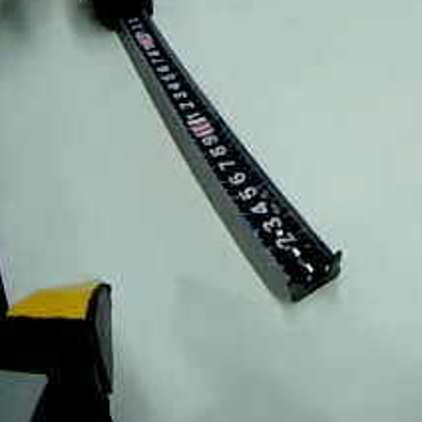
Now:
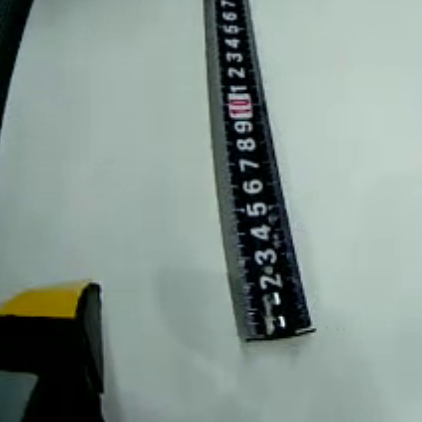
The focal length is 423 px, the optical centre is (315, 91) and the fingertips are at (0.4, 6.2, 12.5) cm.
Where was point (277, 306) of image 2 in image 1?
[299, 257]
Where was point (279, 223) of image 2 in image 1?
[272, 195]
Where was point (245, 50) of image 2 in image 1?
[187, 88]
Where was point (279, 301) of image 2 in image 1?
[299, 253]
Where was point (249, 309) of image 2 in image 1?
[279, 268]
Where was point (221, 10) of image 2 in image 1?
[154, 66]
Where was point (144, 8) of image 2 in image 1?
[85, 86]
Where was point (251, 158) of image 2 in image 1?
[227, 159]
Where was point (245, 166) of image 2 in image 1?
[224, 166]
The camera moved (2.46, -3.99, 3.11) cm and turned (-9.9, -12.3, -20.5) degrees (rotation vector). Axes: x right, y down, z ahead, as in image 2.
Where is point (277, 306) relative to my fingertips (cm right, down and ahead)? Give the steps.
Match in image 1: (299, 257)
Lens distortion: too large to triangulate
Depth ≈ 13.9 cm
Right of the camera ≈ -1.4 cm
Down from the camera ≈ 7.8 cm
From the fingertips = (right, down, depth) - fingertips = (-1.4, 7.8, 13.9) - (0.4, 6.2, 12.5) = (-1.8, 1.6, 1.4) cm
Would the fingertips close on that exact spot? maybe
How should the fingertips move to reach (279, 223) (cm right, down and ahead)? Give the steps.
Match in image 1: (272, 195)
Lens distortion: small
With the camera's turn undone = (272, 195) rotated by (9.9, 12.3, 20.5) degrees = (341, 116)
Parallax in y = 116 - 223 = -107 px
Pixels from centre = 116 - 91 = 25 px
Depth = (focal length × move down - pixels from centre × move ahead) / parallax = (423 × (-3.99) - 25 × 3.11) / (-107) = (-1687.77 - 77.75) / (-107) = -1765.52 / (-107) = 16.5 cm
Right of the camera ≈ -1.5 cm
Down from the camera ≈ 5.3 cm
From the fingertips = (right, down, depth) - fingertips = (-1.5, 5.3, 16.5) - (0.4, 6.2, 12.5) = (-1.9, -0.9, 4.0) cm
Would the fingertips close on that exact spot? no
